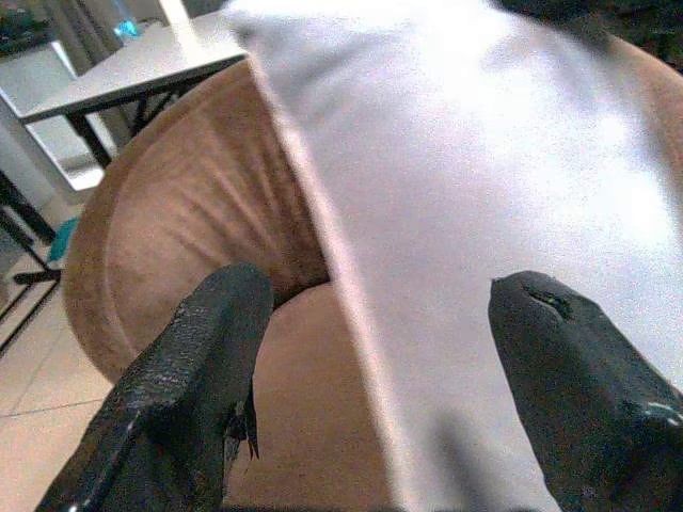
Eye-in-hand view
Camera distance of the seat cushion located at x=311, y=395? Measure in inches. Around 23.0 in.
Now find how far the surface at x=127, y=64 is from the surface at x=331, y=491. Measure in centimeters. Around 99.0 cm.
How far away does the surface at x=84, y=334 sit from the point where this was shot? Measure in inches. Around 22.7 in.
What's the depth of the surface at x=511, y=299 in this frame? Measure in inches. Around 3.5 in.
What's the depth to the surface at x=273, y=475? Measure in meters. Around 0.513 m.
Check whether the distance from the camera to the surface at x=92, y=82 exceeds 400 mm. Yes.
